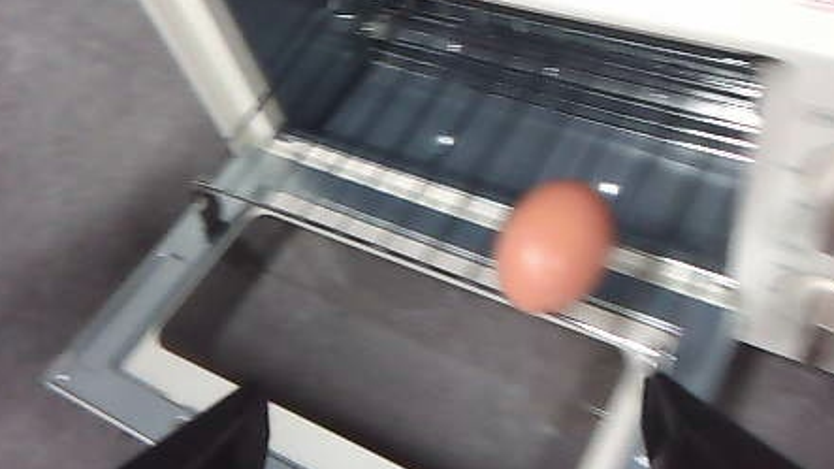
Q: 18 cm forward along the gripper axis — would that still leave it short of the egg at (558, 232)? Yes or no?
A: Yes
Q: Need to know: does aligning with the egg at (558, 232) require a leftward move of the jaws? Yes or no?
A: No
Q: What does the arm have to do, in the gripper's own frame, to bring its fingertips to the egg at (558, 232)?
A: Right by 4.5 cm, down by 7.2 cm, forward by 23.0 cm
